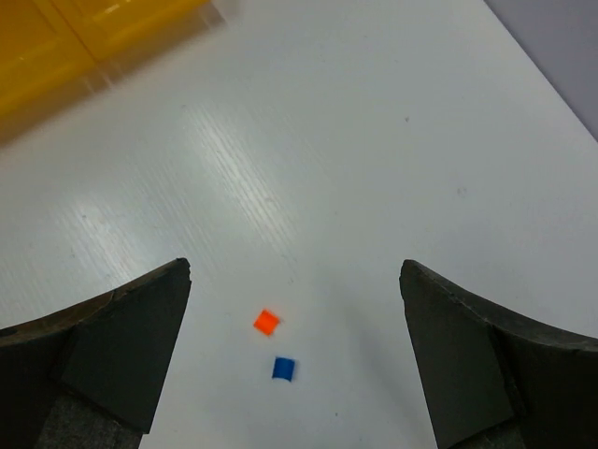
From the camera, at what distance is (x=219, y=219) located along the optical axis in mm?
314

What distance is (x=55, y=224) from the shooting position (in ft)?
0.999

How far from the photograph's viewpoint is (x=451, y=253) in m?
0.322

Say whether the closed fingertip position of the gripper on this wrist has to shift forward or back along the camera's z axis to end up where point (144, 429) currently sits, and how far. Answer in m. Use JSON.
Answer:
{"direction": "back", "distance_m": 0.039}

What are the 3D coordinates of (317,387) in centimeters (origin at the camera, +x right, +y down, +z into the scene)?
(0.9, 13.4, 29.6)

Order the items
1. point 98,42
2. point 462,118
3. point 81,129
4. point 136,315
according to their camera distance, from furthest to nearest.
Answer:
point 462,118 → point 81,129 → point 98,42 → point 136,315

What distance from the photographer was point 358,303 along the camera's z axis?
0.309 metres

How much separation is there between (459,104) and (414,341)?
287mm

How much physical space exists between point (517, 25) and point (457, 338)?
1.262 ft

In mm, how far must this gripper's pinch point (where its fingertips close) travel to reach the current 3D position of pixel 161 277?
51

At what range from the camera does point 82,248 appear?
0.302 m

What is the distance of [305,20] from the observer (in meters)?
0.351

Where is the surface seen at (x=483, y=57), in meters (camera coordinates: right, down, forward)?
(0.174, -0.162, 0.357)

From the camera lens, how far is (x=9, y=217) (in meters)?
0.303

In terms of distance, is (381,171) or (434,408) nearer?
(434,408)

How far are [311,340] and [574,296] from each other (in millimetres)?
237

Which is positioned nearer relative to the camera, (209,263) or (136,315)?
(136,315)

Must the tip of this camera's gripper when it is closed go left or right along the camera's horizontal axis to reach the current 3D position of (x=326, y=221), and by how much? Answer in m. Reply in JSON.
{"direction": "right", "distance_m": 0.023}

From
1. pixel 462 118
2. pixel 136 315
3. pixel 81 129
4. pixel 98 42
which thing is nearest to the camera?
pixel 136 315

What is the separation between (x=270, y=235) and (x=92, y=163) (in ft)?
0.548

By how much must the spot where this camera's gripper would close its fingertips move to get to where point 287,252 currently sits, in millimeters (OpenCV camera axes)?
(-11, 7, 163)

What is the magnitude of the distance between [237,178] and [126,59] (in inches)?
6.00

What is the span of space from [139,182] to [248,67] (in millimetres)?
143

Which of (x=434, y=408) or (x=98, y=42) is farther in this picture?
(x=98, y=42)

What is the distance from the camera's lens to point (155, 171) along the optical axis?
1.041ft

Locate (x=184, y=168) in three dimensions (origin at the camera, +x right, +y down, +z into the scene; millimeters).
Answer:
(-106, -47, 319)

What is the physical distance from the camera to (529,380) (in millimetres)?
62
